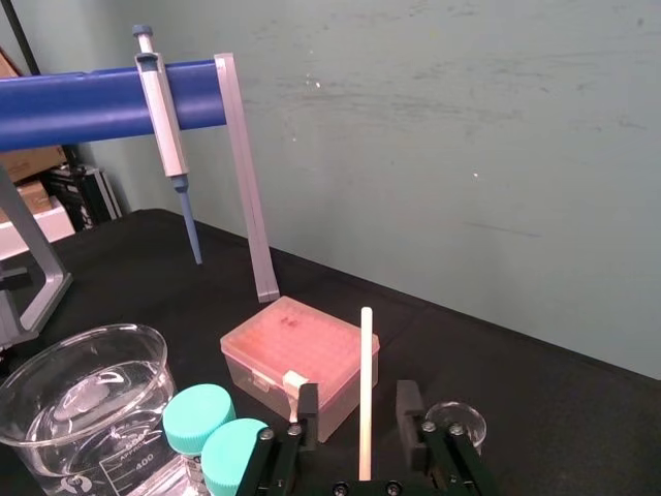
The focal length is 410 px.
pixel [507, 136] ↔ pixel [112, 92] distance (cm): 52.5
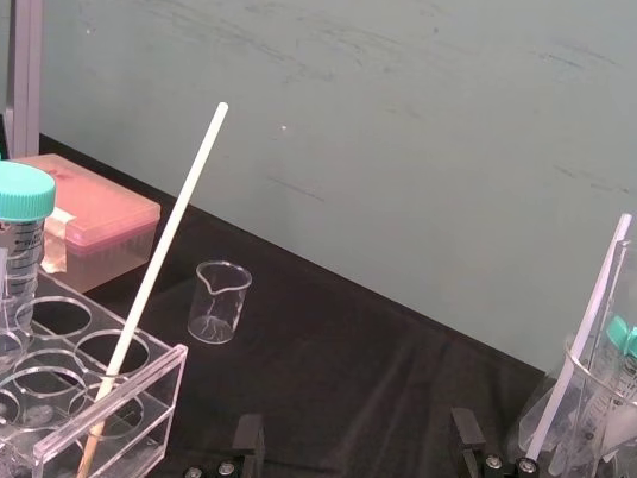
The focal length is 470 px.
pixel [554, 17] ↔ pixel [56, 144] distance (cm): 64.7
